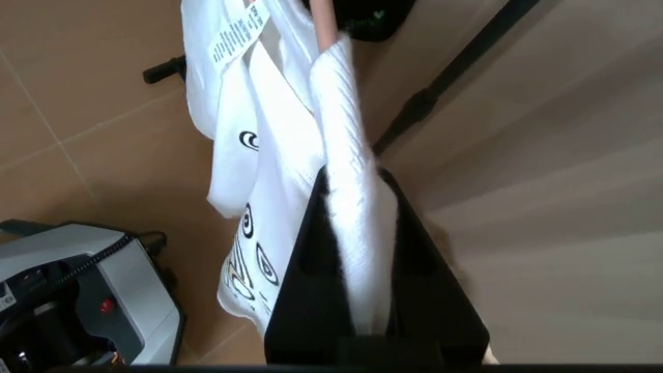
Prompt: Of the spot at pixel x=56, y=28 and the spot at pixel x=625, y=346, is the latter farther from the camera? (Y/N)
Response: N

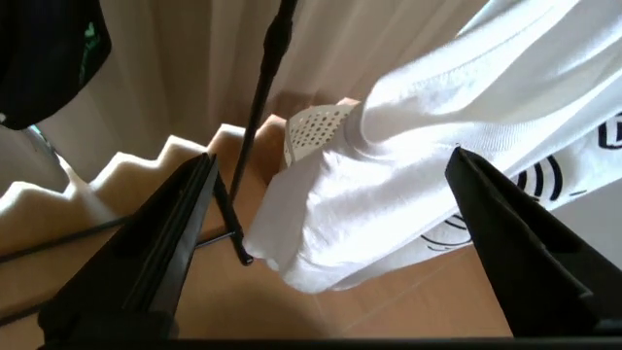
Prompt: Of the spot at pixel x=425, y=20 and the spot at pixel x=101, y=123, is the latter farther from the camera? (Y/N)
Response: N

